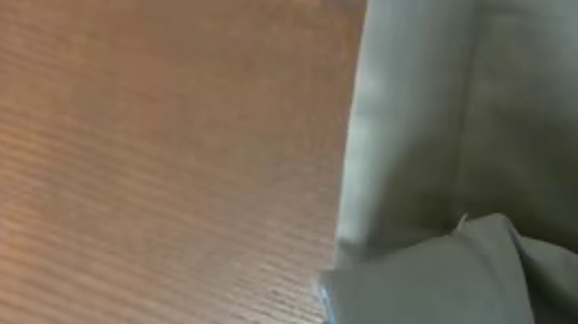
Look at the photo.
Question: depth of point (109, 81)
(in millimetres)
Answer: Point (109, 81) has a depth from the camera of 276 millimeters.

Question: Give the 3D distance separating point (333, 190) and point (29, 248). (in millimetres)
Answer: A string stretched from point (333, 190) to point (29, 248) would measure 121 millimeters.

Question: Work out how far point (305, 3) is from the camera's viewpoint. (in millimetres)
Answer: From the viewpoint of this photo, point (305, 3) is 261 millimeters away.

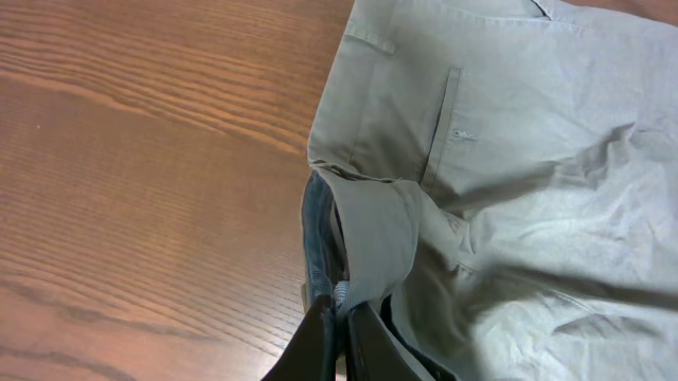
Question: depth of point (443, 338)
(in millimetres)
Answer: Point (443, 338) has a depth from the camera of 294 millimeters.

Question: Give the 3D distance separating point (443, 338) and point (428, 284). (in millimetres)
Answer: A string stretched from point (443, 338) to point (428, 284) would measure 47 millimeters.

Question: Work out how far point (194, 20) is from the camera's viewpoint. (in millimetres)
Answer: From the viewpoint of this photo, point (194, 20) is 356 millimeters away.

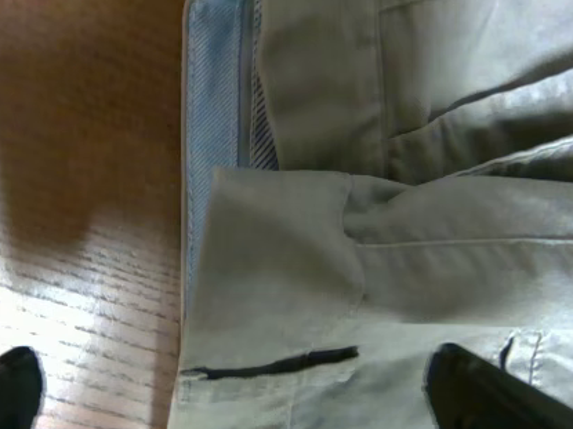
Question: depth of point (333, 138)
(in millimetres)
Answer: Point (333, 138) has a depth from the camera of 131 millimeters.

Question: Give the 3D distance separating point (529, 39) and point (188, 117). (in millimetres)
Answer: A string stretched from point (529, 39) to point (188, 117) would measure 108 millimeters.

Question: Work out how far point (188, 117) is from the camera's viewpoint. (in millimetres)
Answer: From the viewpoint of this photo, point (188, 117) is 129 millimeters away.

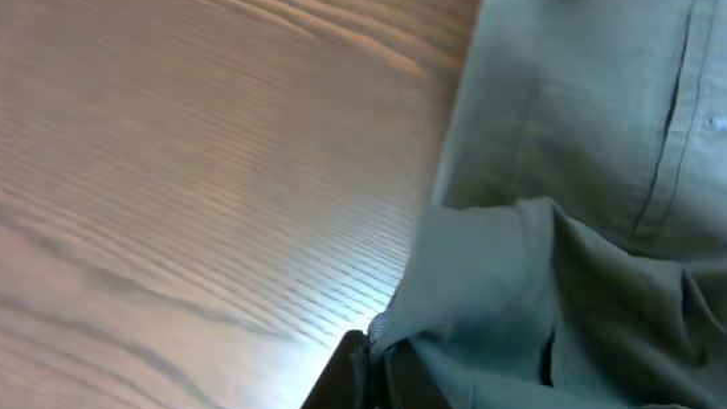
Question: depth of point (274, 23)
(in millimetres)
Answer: Point (274, 23) has a depth from the camera of 266 millimeters.

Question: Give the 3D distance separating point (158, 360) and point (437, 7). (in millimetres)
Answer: A string stretched from point (158, 360) to point (437, 7) would measure 288 millimeters.

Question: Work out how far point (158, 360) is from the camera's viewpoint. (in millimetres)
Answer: From the viewpoint of this photo, point (158, 360) is 291 millimeters away.

